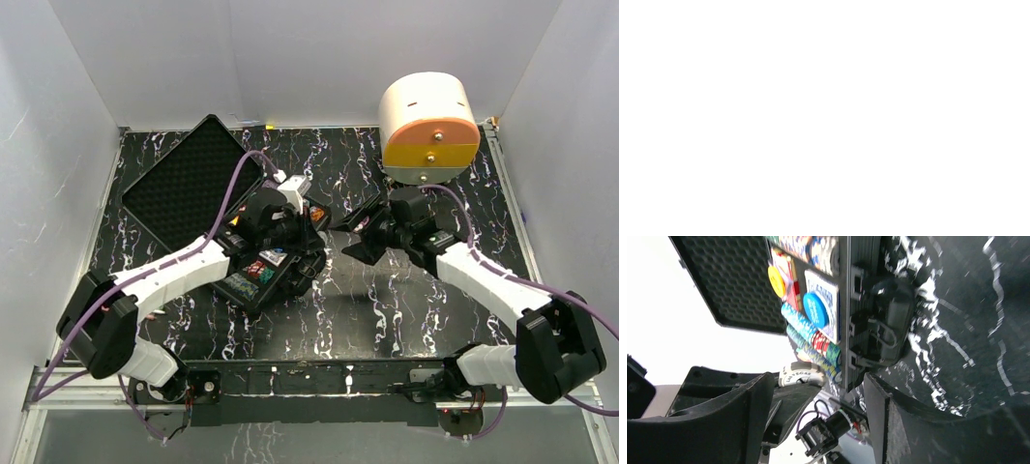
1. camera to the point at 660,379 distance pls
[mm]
633
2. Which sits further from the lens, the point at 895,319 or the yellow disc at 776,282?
yellow disc at 776,282
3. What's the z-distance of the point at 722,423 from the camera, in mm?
78
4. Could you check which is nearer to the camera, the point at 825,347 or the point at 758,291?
point at 825,347
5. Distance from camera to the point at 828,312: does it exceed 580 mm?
No.
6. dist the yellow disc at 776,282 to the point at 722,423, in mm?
298
